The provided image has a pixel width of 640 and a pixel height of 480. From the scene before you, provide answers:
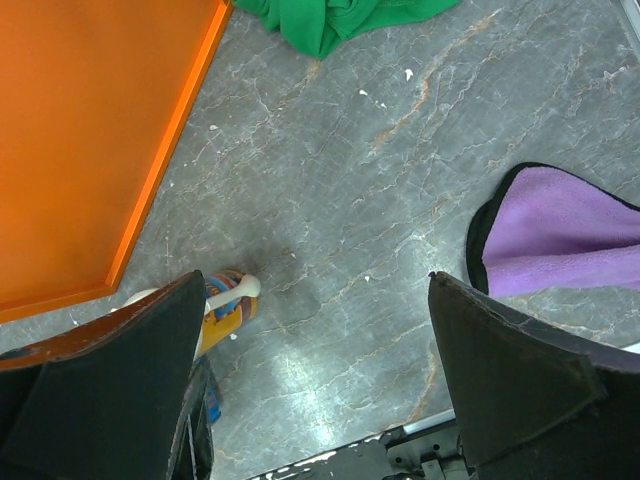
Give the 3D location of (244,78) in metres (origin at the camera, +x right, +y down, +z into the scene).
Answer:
(-0.079, -0.170, 0.407)

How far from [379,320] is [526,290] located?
13.8 cm

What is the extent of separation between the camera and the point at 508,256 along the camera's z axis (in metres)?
0.36

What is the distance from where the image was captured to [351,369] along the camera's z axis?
1.315 ft

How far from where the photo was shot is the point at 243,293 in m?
0.37

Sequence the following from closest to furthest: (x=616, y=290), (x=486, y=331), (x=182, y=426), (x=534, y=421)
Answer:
(x=534, y=421)
(x=486, y=331)
(x=182, y=426)
(x=616, y=290)

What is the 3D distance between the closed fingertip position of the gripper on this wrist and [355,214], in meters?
0.25

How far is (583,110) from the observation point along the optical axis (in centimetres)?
35.6

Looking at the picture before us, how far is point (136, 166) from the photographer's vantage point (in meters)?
0.39

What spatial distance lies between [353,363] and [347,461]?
0.344 ft

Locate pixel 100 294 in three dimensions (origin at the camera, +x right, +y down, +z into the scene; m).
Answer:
(-0.235, 0.057, 0.415)

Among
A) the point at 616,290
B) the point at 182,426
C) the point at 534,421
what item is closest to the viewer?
the point at 534,421

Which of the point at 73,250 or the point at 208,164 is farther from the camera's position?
the point at 208,164

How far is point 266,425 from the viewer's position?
418 millimetres

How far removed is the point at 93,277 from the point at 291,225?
0.701 ft

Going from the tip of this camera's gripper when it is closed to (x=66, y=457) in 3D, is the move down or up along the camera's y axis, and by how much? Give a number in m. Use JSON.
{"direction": "down", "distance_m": 0.023}

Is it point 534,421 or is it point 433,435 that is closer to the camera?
point 534,421

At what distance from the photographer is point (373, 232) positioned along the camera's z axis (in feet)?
1.28

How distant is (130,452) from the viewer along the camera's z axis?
0.302 ft

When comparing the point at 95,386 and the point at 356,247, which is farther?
the point at 356,247

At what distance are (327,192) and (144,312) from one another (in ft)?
1.01

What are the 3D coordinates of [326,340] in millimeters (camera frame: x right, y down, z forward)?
(7, 103, 404)

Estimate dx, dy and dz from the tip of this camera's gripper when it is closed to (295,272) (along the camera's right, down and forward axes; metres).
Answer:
(-0.023, 0.016, 0.257)

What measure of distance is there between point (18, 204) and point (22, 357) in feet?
0.88

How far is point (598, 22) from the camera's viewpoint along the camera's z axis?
0.35 metres

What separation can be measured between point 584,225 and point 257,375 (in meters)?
0.35

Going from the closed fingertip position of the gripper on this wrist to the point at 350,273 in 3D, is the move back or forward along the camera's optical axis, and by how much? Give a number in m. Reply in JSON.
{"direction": "forward", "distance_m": 0.248}
